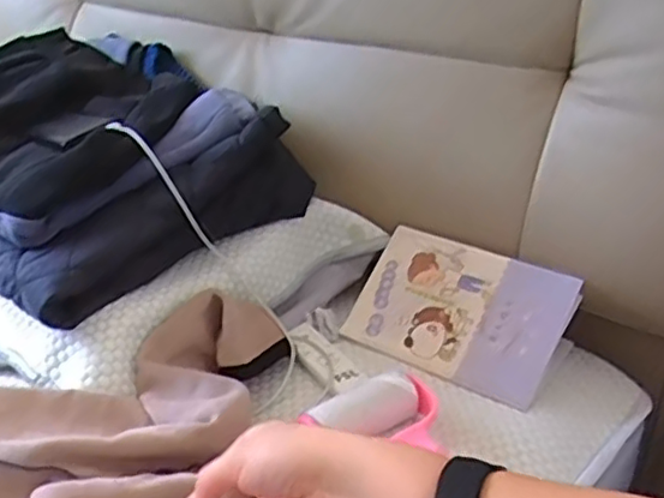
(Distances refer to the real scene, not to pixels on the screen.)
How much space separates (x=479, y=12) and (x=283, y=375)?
0.46 metres

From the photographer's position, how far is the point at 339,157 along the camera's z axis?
0.95 meters

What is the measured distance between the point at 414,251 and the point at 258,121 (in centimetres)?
21.4

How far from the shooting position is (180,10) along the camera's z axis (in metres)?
1.01

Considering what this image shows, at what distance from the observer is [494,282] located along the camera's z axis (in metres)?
0.74

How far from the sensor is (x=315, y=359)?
70.0cm

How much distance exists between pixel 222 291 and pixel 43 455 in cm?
24.4

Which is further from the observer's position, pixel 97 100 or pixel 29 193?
pixel 97 100

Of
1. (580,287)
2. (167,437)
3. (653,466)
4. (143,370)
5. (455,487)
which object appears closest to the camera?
(455,487)

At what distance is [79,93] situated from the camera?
862 millimetres

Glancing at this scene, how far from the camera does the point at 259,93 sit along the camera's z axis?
0.97m

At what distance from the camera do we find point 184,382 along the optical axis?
1.963 ft

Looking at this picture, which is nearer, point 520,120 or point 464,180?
point 520,120

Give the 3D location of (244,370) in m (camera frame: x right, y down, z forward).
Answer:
(-0.079, 0.110, 0.659)

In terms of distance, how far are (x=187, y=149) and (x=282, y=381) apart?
0.796 ft

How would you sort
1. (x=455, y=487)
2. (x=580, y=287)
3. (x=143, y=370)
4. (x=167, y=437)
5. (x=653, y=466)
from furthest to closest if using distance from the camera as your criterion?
(x=653, y=466), (x=580, y=287), (x=143, y=370), (x=167, y=437), (x=455, y=487)

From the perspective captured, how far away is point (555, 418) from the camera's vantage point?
674 mm

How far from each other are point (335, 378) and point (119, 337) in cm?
19.8

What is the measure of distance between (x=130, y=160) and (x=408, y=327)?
32.0 centimetres

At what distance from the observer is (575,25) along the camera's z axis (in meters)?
0.73

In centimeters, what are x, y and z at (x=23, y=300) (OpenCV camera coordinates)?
(-26.7, 4.5, 62.0)

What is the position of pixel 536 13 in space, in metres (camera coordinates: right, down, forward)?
(0.204, -0.236, 0.753)
